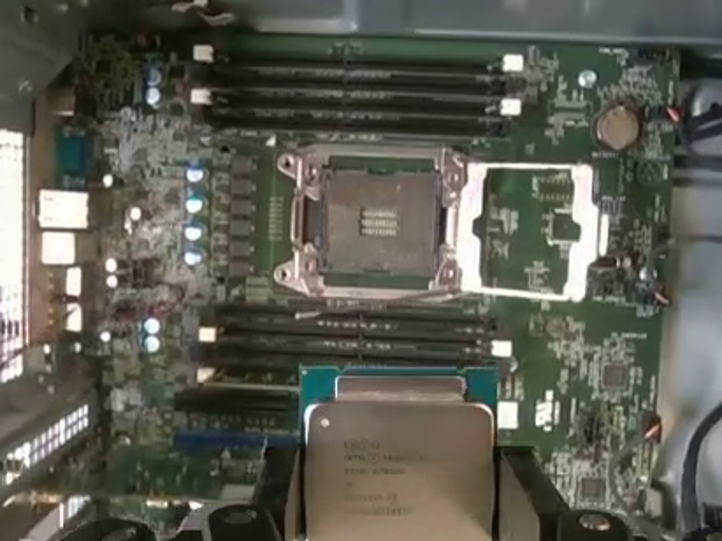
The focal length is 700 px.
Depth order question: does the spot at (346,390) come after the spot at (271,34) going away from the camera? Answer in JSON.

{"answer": false}

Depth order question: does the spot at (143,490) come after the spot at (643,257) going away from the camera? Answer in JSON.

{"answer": false}

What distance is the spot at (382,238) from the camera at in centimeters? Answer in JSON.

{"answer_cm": 34.7}

